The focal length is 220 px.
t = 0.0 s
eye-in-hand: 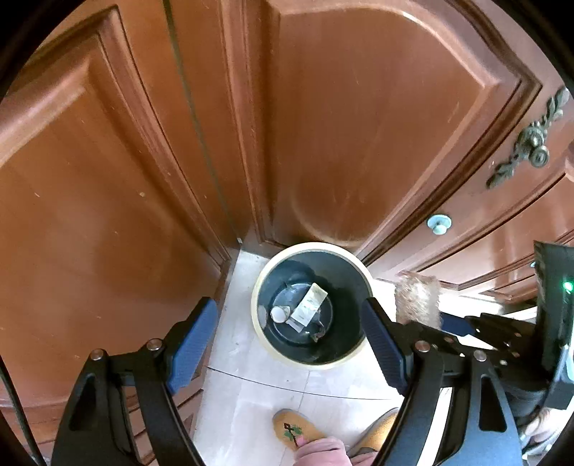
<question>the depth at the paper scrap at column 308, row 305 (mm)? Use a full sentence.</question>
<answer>The estimated depth of the paper scrap at column 308, row 305 from the camera is 584 millimeters.</answer>
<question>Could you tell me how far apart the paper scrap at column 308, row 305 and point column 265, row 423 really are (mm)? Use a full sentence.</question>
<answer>A string stretched from the paper scrap at column 308, row 305 to point column 265, row 423 would measure 386 millimeters.</answer>
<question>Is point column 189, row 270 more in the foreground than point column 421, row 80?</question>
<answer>no</answer>
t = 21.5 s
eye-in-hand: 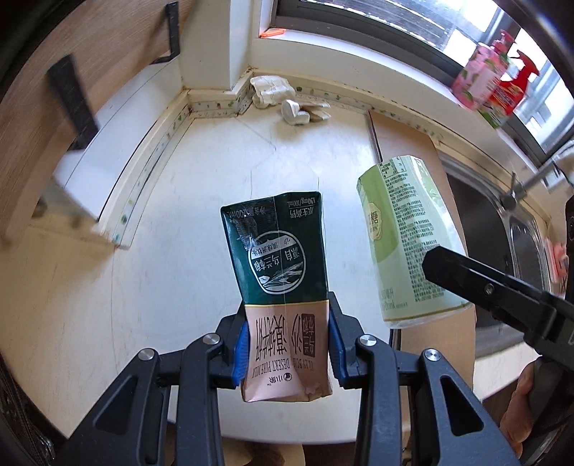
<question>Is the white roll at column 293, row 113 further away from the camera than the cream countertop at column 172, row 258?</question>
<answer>yes</answer>
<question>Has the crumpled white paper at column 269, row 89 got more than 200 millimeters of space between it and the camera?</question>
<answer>yes</answer>
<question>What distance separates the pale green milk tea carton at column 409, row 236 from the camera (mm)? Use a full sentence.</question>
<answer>The distance from the camera to the pale green milk tea carton at column 409, row 236 is 110 millimeters.</answer>
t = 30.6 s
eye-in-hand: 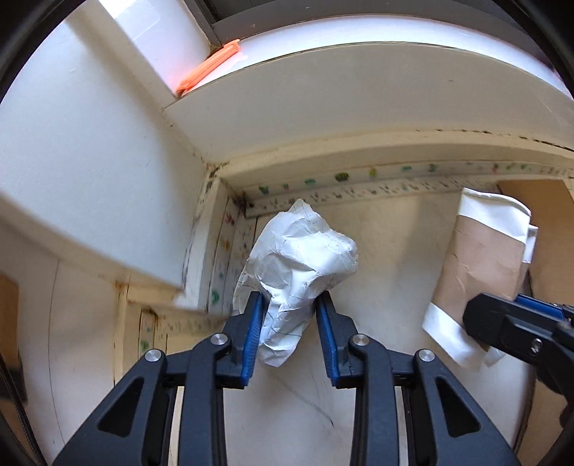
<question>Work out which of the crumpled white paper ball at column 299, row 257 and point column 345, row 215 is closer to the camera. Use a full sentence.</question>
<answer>Between the crumpled white paper ball at column 299, row 257 and point column 345, row 215, the one more in the foreground is the crumpled white paper ball at column 299, row 257.</answer>
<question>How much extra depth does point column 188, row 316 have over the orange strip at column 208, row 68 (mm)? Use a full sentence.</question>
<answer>The extra depth of point column 188, row 316 over the orange strip at column 208, row 68 is 58 millimeters.</answer>
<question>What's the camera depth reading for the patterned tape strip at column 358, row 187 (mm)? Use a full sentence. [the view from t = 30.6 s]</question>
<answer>Measured from the camera, the patterned tape strip at column 358, row 187 is 173 millimeters away.</answer>
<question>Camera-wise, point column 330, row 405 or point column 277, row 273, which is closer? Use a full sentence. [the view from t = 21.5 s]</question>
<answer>Between point column 277, row 273 and point column 330, row 405, the nearer to the camera turns out to be point column 277, row 273.</answer>
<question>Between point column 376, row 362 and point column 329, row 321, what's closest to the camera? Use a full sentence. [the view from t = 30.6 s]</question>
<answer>Between point column 376, row 362 and point column 329, row 321, the one that comes first in depth is point column 376, row 362.</answer>
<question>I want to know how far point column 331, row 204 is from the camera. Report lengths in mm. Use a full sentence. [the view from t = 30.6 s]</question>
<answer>The camera is separated from point column 331, row 204 by 175 millimeters.</answer>
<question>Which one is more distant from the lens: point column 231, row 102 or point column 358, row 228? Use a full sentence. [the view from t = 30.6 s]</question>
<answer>Checking point column 231, row 102 against point column 358, row 228, the farther from the camera turns out to be point column 358, row 228.</answer>
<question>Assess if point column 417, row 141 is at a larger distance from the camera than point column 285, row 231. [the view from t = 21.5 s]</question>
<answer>yes</answer>
